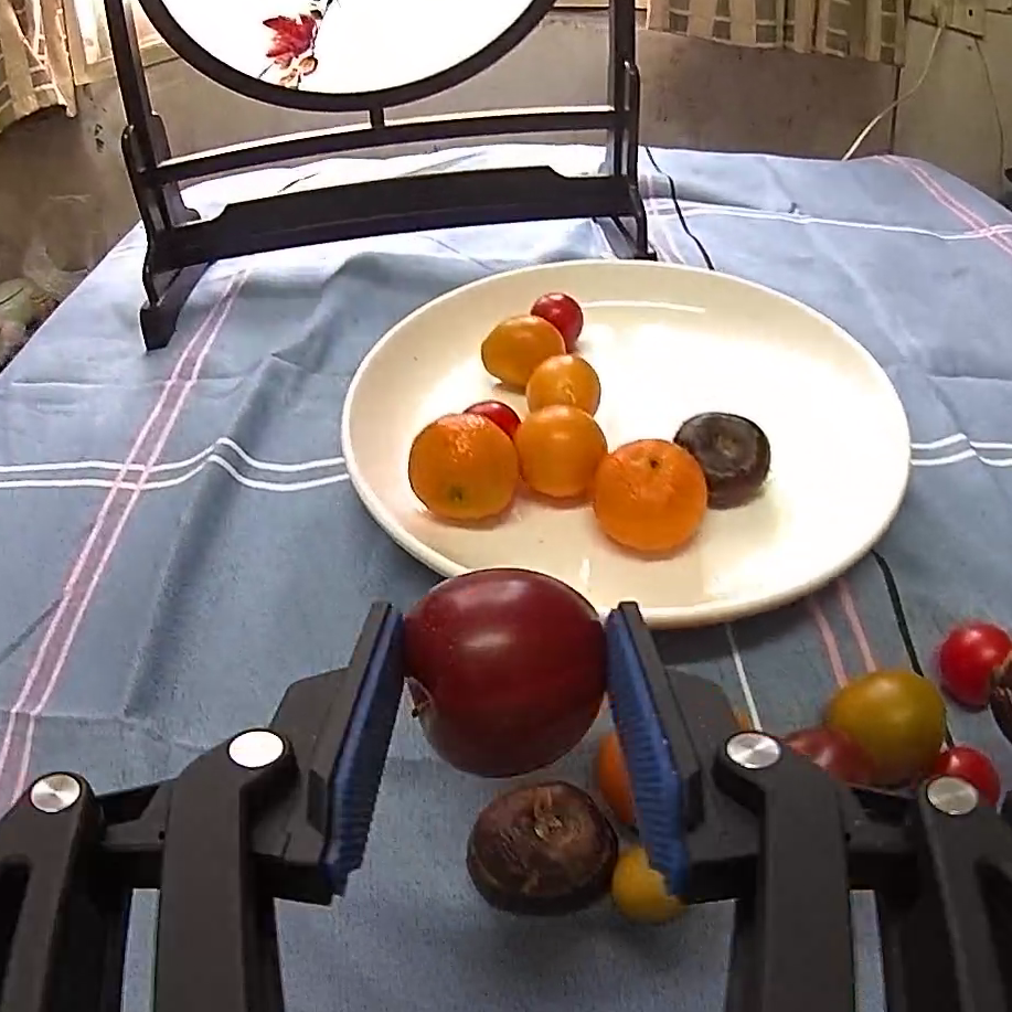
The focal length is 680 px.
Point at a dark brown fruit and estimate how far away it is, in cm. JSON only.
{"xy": [544, 842], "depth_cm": 16.4}
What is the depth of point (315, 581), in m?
0.261
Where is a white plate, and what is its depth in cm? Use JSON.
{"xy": [679, 344], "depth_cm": 36.6}
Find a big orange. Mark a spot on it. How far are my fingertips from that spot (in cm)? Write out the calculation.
Where the fingertips would meet: at (500, 631), depth ≈ 13.1 cm
Big orange: at (649, 493), depth ≈ 24.2 cm
Ahead = object depth − fingertip depth = 24.2 − 13.1 = 11.1 cm
Right of the fingertips ≈ 5.4 cm
Down from the fingertips ≈ -2.1 cm
Straight-line distance = √(ahead² + right² + down²) = √(11.1² + 5.4² + (-2.1)²) = 12.5 cm
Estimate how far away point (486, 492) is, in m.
0.262
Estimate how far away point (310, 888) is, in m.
0.064
